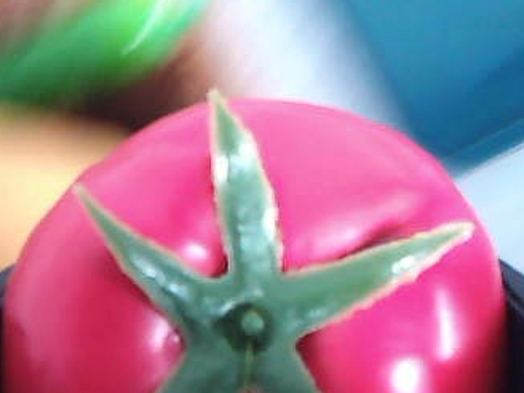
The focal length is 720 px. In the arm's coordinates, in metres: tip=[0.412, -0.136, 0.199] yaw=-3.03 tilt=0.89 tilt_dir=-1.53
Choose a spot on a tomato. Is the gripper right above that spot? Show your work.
Tomato: at (253, 307)
Spot straight below the gripper: (262, 280)
Gap right in the image: about -0.003 m
Gap up in the image: about -0.011 m
Image right, in the arm's axes = (cos(yaw), sin(yaw)) = (cos(-3.03), sin(-3.03)) = (-0.994, -0.111)
Image up, in the arm's axes = (-sin(yaw), cos(yaw)) = (0.111, -0.994)
Move = gap right * image right + gap up * image up = -0.003 * (-0.994, -0.111) + (-0.011) * (0.111, -0.994) = (0.002, 0.011) m
New position = tip + move = (0.412, -0.136) + (0.002, 0.011) = (0.414, -0.125) m
Length of the move = sqrt(0.002^2 + 0.011^2) = 0.011 m
Lined up (within 0.02 m)? 0.011 < 0.02, so yes
